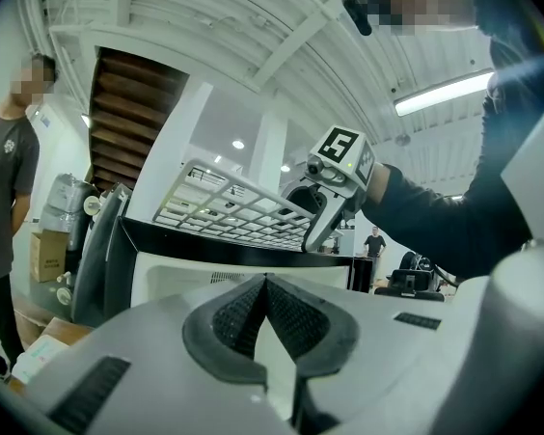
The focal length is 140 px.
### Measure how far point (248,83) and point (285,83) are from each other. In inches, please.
18.5

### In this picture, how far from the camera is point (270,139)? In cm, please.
127.2

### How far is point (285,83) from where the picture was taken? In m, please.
1.283

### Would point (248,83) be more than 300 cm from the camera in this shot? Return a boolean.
false

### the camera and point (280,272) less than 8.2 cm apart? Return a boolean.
false

